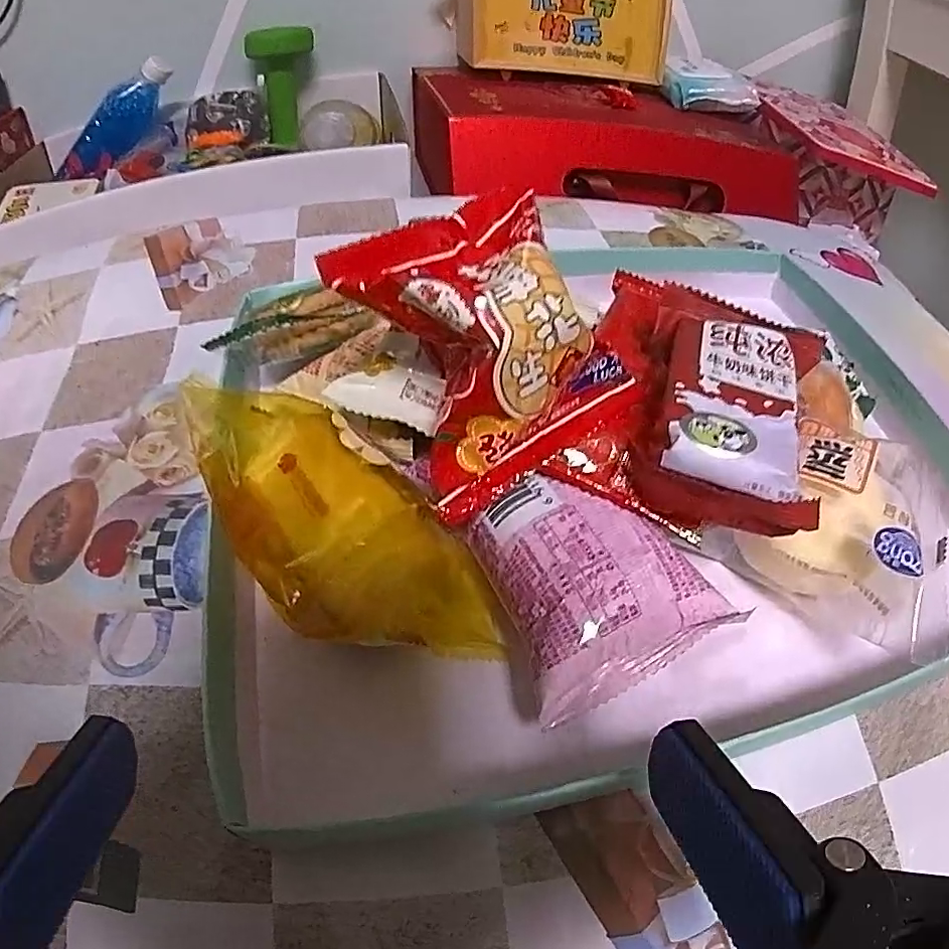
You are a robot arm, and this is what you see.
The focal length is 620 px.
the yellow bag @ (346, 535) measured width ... 5.0 centimetres
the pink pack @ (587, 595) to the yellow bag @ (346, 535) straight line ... 6.4 centimetres
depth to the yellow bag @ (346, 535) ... 16.3 centimetres
